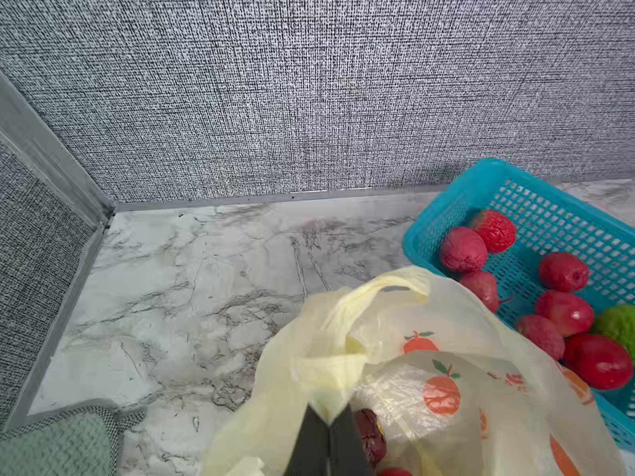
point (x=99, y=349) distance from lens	36.4cm
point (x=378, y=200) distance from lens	52.0cm
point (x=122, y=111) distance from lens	41.6cm
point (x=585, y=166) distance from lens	58.5cm
